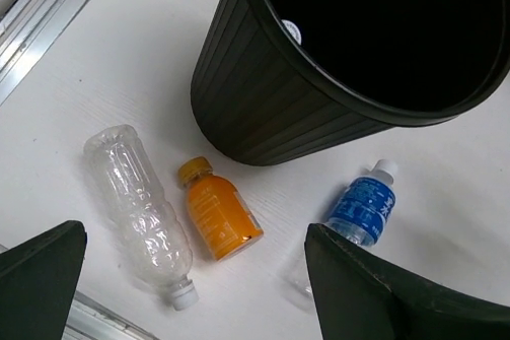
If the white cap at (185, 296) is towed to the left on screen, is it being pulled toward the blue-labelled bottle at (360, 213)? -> no
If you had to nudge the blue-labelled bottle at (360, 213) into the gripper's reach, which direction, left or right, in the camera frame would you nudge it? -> left
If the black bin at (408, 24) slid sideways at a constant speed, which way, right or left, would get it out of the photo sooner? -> right
